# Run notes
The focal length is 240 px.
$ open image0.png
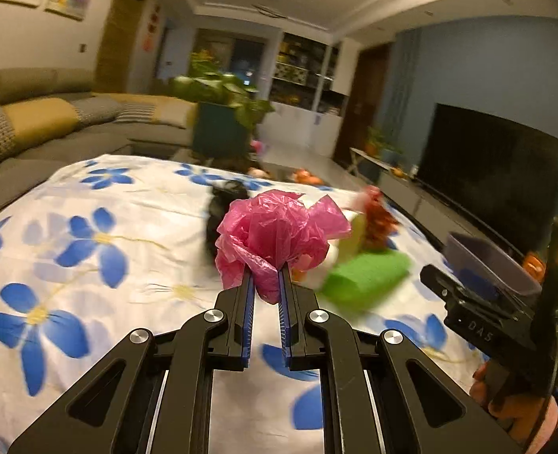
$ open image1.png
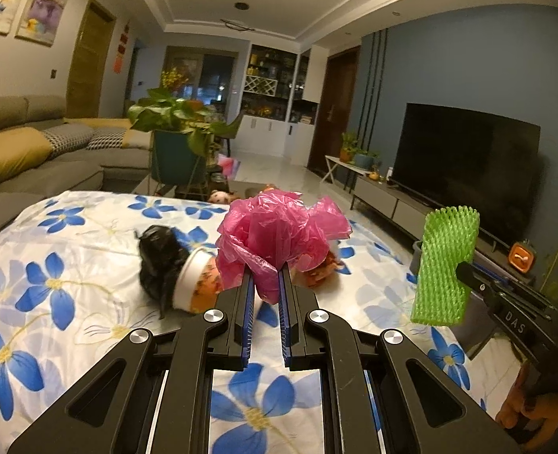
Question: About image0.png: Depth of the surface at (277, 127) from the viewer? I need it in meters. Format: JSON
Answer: {"value_m": 4.74}

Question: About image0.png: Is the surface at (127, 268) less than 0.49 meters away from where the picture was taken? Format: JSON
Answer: {"value": true}

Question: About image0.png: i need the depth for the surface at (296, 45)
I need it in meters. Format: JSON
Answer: {"value_m": 3.94}

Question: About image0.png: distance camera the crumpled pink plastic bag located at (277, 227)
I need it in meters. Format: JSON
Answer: {"value_m": 0.11}

